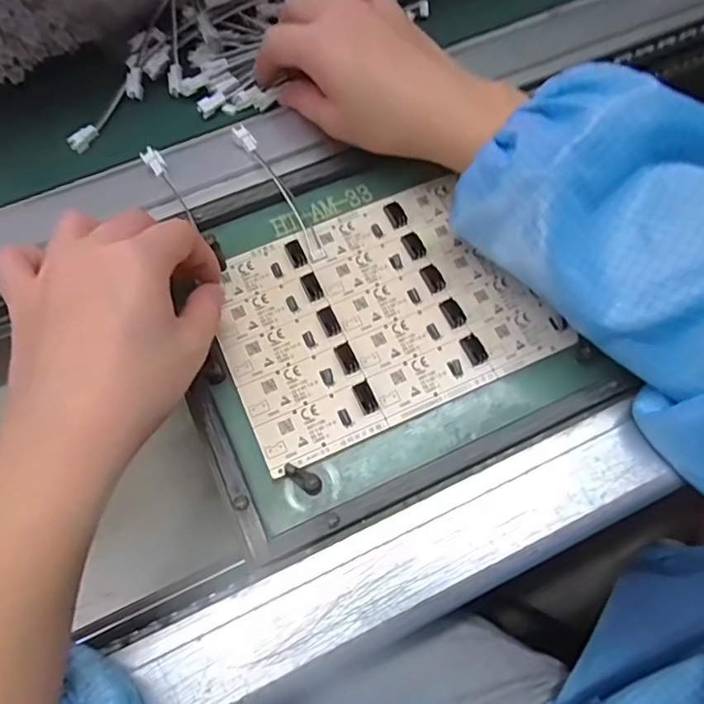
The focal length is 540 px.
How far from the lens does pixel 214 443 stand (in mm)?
267

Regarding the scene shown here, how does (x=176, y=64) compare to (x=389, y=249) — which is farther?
(x=176, y=64)

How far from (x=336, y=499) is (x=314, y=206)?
17.5 cm

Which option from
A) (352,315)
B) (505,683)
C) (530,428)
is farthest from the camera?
(505,683)

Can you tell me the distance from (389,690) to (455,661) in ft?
0.201

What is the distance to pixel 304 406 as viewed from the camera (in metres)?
0.285

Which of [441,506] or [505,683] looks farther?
[505,683]

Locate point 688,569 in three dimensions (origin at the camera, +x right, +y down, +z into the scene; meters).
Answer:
(0.332, 0.215, 0.532)

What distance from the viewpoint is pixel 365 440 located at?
279 mm

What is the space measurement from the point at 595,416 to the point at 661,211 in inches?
4.11

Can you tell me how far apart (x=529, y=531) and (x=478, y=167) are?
0.173 metres

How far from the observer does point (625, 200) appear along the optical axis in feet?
0.805

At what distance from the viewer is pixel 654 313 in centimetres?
23.6

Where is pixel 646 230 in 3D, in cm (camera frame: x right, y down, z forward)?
(13.2, -5.5, 24.2)

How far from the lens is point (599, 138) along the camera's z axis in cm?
22.4

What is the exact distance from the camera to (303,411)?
0.284 meters

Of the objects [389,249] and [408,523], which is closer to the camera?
[408,523]

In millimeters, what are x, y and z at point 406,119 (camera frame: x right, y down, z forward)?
(29, -122, 281)

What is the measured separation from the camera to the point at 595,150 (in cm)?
22.5

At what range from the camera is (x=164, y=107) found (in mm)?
359

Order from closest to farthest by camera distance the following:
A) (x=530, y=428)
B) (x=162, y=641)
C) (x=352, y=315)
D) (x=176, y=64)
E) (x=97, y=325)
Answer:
(x=97, y=325) → (x=162, y=641) → (x=530, y=428) → (x=352, y=315) → (x=176, y=64)

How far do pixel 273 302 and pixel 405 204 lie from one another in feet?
0.333

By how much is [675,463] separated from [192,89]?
35.6cm
